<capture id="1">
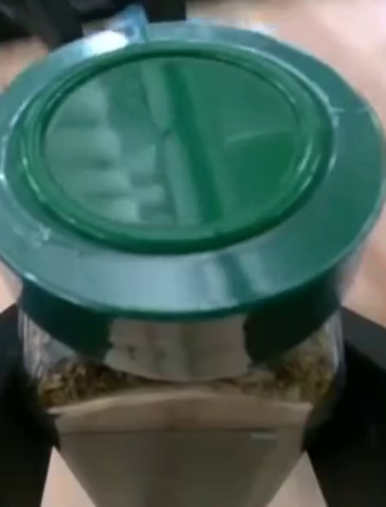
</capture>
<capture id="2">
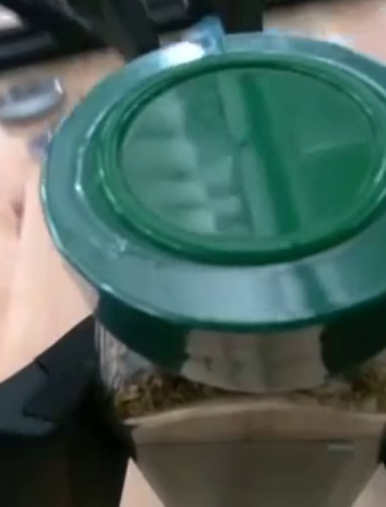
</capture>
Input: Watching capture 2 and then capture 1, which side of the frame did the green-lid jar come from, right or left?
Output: Right
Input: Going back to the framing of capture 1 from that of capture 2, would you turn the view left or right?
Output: Right
